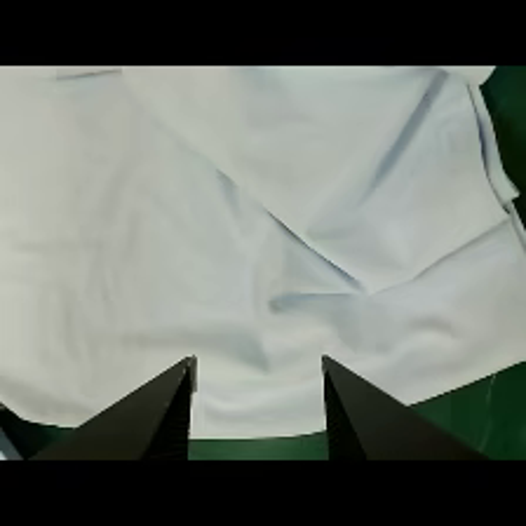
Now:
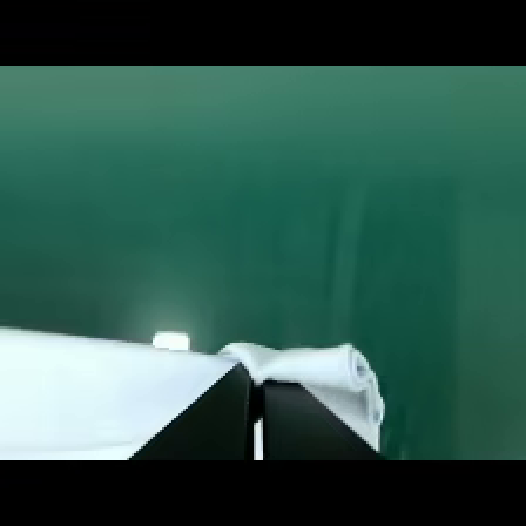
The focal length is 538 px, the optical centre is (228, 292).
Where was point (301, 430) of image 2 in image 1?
on the gripper
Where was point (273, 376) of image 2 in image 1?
moved
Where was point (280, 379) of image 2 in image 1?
moved
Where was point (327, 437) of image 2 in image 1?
on the gripper
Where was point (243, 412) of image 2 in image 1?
on the gripper
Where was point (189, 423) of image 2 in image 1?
on the gripper
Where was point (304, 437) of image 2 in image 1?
on the gripper
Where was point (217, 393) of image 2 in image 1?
on the gripper
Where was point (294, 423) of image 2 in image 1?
on the gripper
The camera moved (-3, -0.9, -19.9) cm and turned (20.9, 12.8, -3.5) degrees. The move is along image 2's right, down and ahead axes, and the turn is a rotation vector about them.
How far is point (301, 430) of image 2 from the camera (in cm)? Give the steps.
Same point in image 1: it moves with the camera, so can't triangulate
Depth ≈ 12.6 cm
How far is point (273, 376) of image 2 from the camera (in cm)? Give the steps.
Same point in image 1: it moved, so can't triangulate
Depth ≈ 15.8 cm
